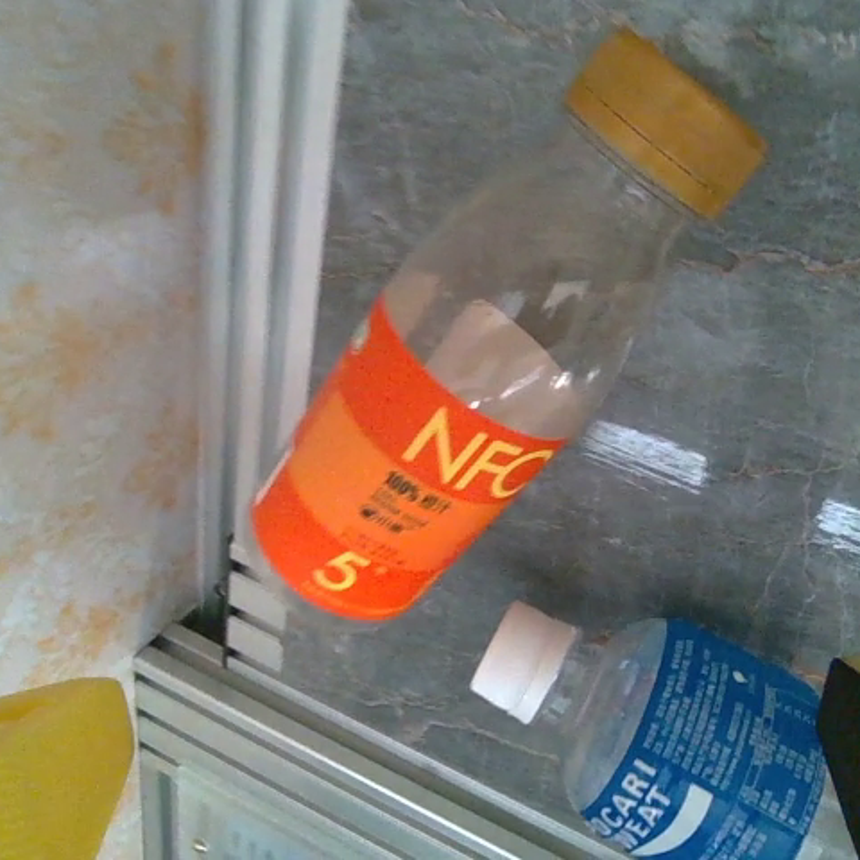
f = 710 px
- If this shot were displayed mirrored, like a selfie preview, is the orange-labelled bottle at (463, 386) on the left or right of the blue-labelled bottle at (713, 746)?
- right
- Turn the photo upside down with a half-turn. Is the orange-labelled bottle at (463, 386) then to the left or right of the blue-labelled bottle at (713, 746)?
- right
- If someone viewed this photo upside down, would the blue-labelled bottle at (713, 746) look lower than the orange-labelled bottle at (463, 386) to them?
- no
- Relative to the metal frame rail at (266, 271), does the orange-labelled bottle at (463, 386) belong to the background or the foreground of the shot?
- the foreground
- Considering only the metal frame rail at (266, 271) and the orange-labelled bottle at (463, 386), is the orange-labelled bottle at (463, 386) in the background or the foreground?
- the foreground
